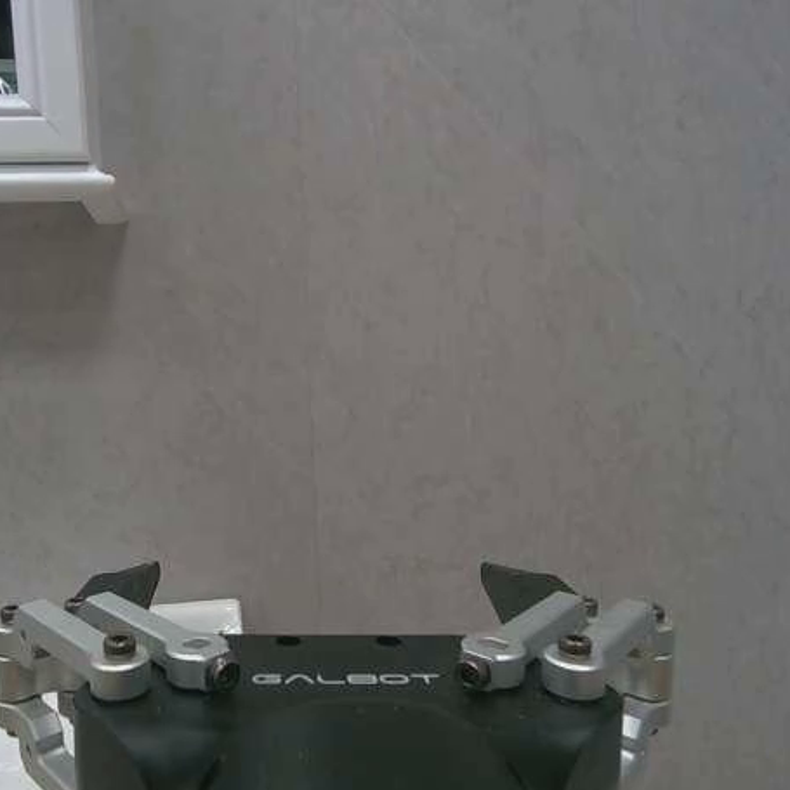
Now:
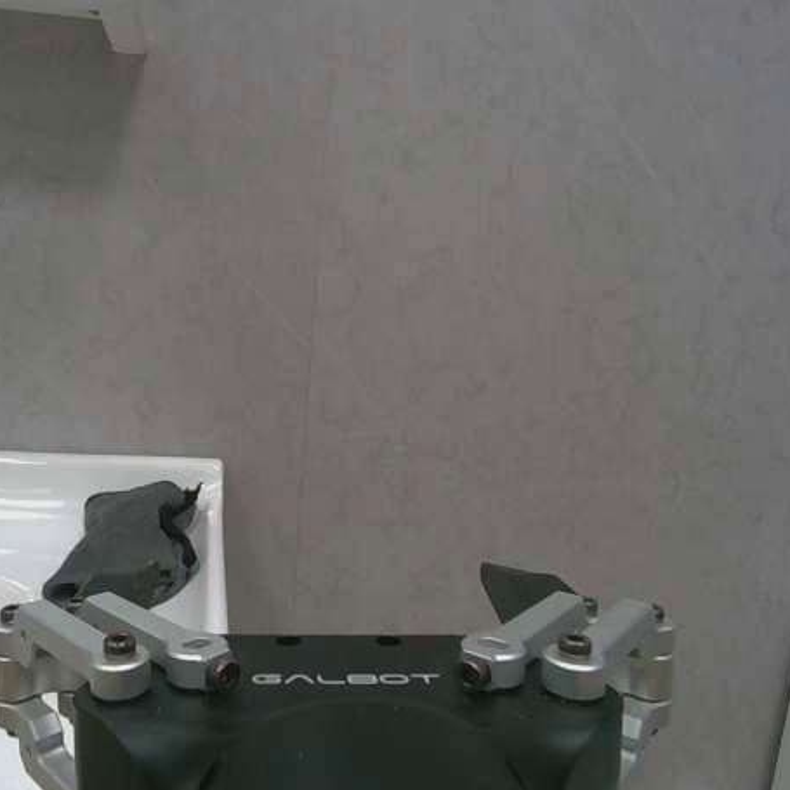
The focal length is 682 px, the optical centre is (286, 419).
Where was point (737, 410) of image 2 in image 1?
[735, 486]
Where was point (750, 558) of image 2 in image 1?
[773, 629]
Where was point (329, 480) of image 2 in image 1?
[345, 604]
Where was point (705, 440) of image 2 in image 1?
[709, 518]
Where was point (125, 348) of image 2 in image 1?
[132, 500]
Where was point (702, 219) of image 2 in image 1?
[672, 310]
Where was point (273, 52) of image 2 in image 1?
[247, 206]
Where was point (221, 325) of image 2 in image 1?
[223, 467]
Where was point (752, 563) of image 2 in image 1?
[775, 634]
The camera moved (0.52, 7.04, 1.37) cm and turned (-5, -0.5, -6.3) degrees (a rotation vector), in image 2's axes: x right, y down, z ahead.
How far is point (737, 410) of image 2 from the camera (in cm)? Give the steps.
In image 1: (735, 486)
Lens distortion: small
With the camera's turn undone = (735, 486) rotated by (5, 0.5, 6.3) degrees = (733, 476)
Disparity in y = 476 − 410 = 66 px
Pixels from centre = 476 − 419 = 57 px
Depth = (focal length × move down − pixels from centre × move ahead) / disparity = (682 × 7.04 − 57 × 1.37) / 66 = (4801.28 − 78.09) / 66 = 4723.19 / 66 = 71.6 cm
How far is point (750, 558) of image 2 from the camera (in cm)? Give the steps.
In image 1: (773, 629)
Lens distortion: too large to triangulate
Depth by eye ≈ 73.9 cm
